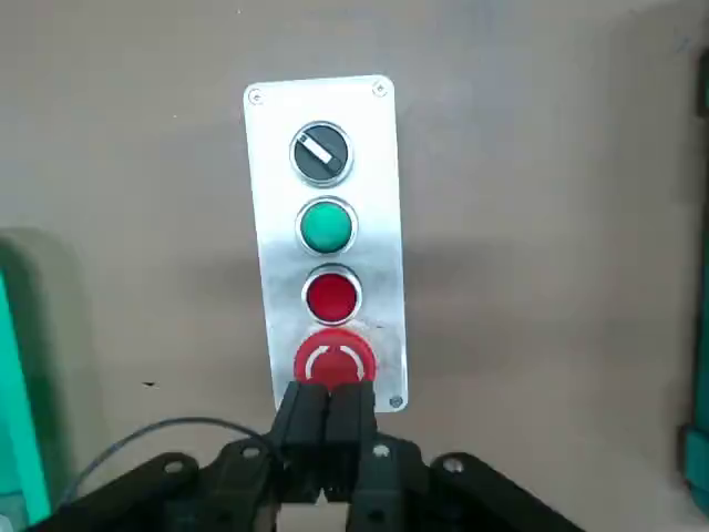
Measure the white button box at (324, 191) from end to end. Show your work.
Physical size: about 12.7 cm
Edge pixels: (317, 78), (335, 353)
Size in pixels = sqrt((335 - 317)^2 + (353 - 78)^2) = 276 px
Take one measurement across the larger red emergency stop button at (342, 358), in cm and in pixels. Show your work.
Physical size: about 3.7 cm
Edge pixels: (295, 358), (374, 358)
Size in pixels = 374 - 295 = 79 px
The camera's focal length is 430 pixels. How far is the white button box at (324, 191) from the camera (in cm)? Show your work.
Depth = focal length * physical size / size in pixels = 430 * 12.7 / 276 = 19.8 cm
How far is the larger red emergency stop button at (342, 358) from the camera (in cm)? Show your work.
Depth = focal length * physical size / size in pixels = 430 * 3.7 / 79 = 20.1 cm
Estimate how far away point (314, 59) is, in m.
0.257
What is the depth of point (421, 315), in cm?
28.6
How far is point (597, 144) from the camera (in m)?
0.266
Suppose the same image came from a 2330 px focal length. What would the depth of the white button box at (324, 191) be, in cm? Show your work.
Depth = focal length * physical size / size in pixels = 2330 * 12.7 / 276 = 107.2 cm
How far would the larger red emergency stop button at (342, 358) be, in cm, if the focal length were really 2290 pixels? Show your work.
Depth = focal length * physical size / size in pixels = 2290 * 3.7 / 79 = 107.3 cm
